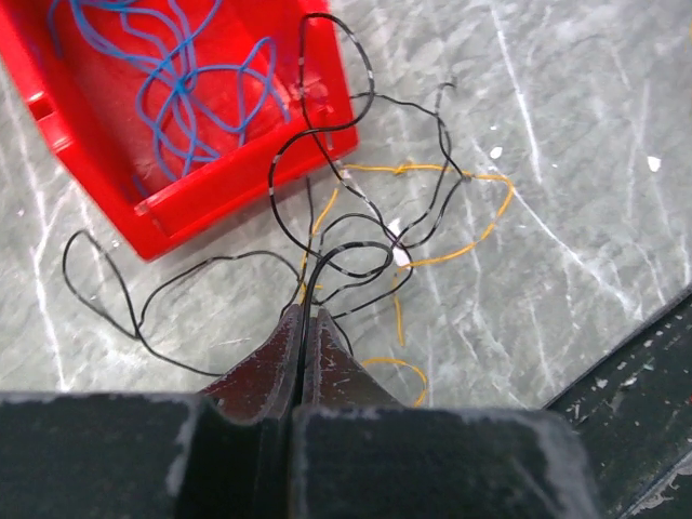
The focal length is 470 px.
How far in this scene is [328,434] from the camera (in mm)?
32

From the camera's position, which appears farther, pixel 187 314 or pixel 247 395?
pixel 187 314

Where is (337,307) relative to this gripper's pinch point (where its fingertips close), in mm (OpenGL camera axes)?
(6, -8, -104)

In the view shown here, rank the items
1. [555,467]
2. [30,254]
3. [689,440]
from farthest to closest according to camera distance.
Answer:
[689,440]
[30,254]
[555,467]

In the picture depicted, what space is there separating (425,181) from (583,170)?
0.10 meters

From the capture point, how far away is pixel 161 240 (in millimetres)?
208

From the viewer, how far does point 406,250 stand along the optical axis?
0.26 meters

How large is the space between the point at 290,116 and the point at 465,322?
15.0cm

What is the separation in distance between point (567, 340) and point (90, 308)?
26.1 centimetres

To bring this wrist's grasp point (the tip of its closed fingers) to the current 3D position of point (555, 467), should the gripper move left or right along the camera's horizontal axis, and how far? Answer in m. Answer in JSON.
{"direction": "right", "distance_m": 0.025}

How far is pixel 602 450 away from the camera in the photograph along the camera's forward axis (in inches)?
10.42

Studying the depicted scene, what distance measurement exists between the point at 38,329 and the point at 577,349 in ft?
0.96

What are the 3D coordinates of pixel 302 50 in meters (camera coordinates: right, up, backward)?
(-0.020, 0.095, -0.211)

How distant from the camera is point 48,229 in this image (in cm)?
23.3

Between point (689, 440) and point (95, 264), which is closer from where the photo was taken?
point (95, 264)

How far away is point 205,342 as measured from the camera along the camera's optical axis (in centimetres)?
23.8

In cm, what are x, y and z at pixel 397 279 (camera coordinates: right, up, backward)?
(2.8, -1.1, -26.1)

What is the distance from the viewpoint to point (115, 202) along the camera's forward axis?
187 millimetres

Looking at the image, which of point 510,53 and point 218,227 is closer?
point 218,227

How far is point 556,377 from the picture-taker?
0.879 feet

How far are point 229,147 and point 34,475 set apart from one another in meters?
0.24

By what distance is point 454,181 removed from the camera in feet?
0.90

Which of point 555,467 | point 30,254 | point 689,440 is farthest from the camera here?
point 689,440

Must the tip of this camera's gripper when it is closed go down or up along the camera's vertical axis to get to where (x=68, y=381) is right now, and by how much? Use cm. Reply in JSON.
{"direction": "down", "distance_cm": 4.2}

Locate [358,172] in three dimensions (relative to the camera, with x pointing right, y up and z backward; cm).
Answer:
(0.7, 4.9, -26.6)

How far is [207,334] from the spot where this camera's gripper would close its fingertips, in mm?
111

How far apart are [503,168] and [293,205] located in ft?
0.42
